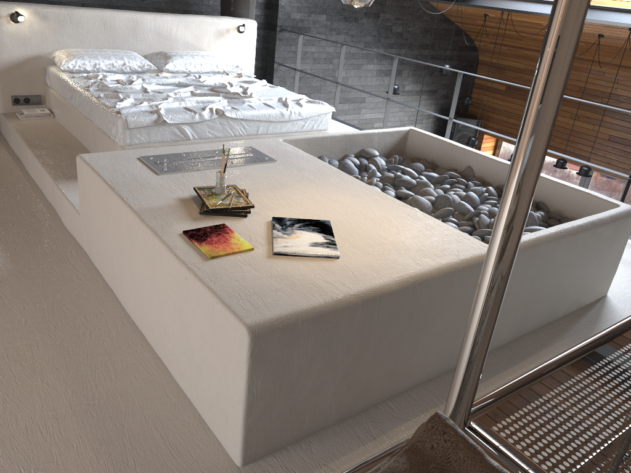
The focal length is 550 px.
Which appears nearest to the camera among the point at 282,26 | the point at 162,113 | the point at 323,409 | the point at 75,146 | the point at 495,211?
the point at 323,409

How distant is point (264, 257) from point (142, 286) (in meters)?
0.64

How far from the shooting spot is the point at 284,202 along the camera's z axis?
2632 millimetres

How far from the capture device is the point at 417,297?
2126mm

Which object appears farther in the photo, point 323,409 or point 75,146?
point 75,146

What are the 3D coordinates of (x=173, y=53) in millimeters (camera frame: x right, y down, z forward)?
(-1368, -1755, 5264)

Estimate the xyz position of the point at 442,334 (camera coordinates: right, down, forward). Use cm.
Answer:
(54, 42, 234)

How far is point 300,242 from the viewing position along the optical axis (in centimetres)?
221

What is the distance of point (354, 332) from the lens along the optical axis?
1961 mm

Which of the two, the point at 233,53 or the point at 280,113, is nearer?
the point at 280,113

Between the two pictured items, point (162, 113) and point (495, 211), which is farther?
point (162, 113)

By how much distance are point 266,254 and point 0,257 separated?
1.78m

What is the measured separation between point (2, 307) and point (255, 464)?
1514 mm

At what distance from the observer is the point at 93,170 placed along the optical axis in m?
2.75

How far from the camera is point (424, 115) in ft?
33.4

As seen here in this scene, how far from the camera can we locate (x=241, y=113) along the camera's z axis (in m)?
4.07

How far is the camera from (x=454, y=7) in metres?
8.83

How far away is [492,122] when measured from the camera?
10.5 m

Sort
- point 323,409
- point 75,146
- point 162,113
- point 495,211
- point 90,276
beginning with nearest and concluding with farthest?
1. point 323,409
2. point 90,276
3. point 495,211
4. point 162,113
5. point 75,146

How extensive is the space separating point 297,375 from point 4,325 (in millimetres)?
1481

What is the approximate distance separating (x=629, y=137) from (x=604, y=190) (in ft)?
3.92

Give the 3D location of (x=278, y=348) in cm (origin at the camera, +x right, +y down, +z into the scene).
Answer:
(-12, 36, 176)

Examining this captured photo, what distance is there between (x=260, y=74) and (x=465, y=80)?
4454 mm
